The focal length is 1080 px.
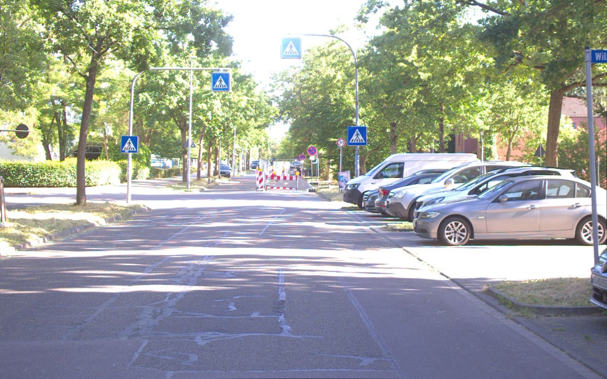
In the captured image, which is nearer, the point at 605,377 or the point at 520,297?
the point at 605,377

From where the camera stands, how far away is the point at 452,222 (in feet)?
71.4

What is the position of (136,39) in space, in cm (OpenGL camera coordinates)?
(-530, 466, -3474)

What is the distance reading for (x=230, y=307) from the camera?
38.7 feet

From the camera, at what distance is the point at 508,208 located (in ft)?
71.2

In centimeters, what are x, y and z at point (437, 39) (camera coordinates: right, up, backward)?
(424, 455, -3378)

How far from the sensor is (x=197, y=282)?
14557 mm

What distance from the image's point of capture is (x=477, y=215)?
21.7 meters

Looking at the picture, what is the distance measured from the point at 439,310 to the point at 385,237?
12433 mm

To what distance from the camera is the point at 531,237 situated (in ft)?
71.2

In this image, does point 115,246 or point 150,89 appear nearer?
point 115,246

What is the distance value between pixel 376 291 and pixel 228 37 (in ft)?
83.5

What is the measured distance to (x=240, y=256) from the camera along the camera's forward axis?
60.9 ft

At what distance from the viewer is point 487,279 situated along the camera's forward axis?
1535 cm

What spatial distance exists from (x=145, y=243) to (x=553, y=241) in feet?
27.6

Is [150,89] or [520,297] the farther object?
[150,89]

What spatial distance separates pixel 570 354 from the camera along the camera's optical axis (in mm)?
9309

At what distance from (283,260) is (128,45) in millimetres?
18894

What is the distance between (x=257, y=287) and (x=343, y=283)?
134cm

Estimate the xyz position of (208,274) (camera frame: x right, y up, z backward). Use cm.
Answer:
(-133, -126, -1543)

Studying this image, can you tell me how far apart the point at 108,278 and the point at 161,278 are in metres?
0.72

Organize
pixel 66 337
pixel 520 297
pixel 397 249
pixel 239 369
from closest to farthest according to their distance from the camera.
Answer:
pixel 239 369
pixel 66 337
pixel 520 297
pixel 397 249

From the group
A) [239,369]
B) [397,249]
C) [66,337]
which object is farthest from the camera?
[397,249]
